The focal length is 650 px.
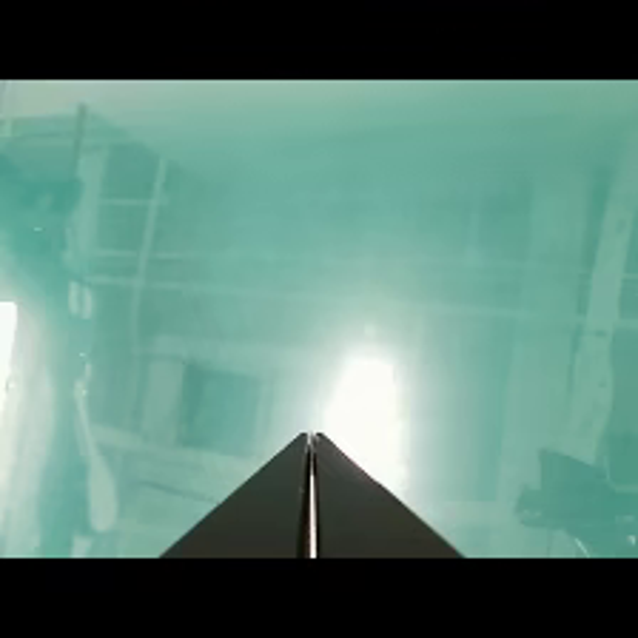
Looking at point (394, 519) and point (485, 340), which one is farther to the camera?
point (485, 340)

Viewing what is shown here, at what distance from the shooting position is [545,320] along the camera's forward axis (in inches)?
14.49

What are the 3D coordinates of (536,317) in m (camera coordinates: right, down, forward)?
(0.147, -0.021, 0.370)

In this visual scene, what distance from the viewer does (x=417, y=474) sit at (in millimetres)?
389

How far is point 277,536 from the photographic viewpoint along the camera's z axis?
0.111m

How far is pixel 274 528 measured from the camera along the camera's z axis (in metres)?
0.114

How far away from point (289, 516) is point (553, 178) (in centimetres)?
32.6

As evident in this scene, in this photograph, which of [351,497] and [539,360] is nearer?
[351,497]

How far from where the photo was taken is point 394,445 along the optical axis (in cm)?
39.7

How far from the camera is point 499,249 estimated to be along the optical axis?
0.383 m

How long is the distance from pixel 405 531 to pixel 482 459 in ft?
0.914

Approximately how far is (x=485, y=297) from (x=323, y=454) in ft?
0.857

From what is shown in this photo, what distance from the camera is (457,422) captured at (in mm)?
382

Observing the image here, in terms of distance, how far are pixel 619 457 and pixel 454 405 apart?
0.089 m

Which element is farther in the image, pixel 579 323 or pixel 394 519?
pixel 579 323

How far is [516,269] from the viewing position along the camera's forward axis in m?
0.378

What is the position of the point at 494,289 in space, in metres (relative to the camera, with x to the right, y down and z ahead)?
(0.127, -0.038, 0.382)

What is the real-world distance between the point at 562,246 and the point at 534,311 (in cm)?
4.0

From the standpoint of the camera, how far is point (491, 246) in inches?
15.18

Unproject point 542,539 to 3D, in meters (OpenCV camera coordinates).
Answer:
(0.144, 0.101, 0.356)
